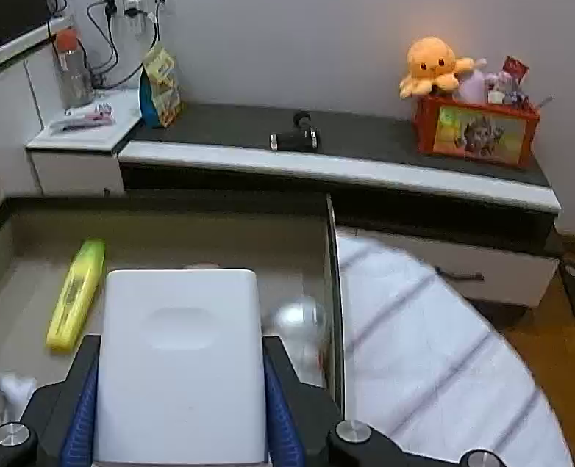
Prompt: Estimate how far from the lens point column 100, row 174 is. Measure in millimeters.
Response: 1150 millimeters from the camera.

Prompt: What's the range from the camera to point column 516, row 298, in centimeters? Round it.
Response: Roughly 116 centimeters.

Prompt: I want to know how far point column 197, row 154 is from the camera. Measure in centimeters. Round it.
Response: Looks like 111 centimeters.

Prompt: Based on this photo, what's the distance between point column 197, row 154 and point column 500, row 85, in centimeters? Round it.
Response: 86 centimeters or so.

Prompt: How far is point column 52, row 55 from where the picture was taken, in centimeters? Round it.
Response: Close to 118 centimeters.

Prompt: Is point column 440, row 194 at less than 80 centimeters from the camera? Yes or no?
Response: No

